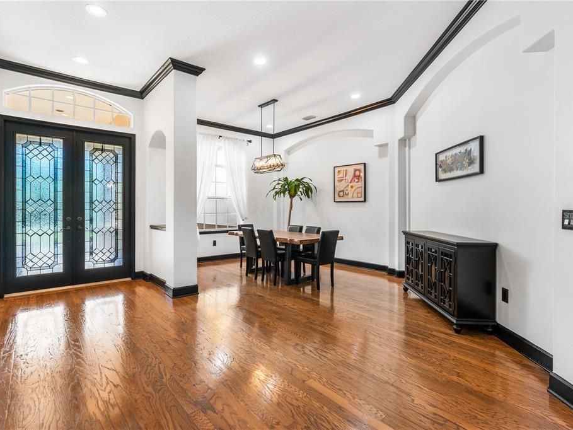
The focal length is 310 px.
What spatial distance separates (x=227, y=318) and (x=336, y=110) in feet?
14.3

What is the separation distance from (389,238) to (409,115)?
2.09m

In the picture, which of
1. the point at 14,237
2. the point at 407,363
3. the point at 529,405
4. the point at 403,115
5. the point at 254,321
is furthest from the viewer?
the point at 403,115

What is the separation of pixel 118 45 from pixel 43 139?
1.85 metres

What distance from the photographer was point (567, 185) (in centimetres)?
192

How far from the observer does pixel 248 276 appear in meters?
5.34

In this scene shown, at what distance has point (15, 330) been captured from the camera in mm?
2895

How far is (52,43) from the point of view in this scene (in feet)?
11.1

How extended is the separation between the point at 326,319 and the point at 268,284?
168cm

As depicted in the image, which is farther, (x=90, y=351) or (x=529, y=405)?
(x=90, y=351)

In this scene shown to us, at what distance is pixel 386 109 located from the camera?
5.49 m

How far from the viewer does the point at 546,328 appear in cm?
235

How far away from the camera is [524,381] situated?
217cm

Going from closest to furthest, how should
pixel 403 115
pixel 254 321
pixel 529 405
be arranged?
pixel 529 405, pixel 254 321, pixel 403 115

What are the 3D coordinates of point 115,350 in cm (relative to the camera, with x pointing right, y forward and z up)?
(-142, 253, -112)

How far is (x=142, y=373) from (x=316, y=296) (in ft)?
8.00

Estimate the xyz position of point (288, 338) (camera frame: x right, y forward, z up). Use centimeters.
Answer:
(1, 281, -112)

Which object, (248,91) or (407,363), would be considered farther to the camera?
(248,91)

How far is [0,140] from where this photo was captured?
3816 mm

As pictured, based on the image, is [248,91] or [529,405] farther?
[248,91]

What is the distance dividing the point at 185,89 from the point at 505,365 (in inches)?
172

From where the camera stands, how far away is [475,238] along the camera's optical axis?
10.7ft

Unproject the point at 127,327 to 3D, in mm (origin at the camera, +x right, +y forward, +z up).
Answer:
(-1580, 3024, -1113)
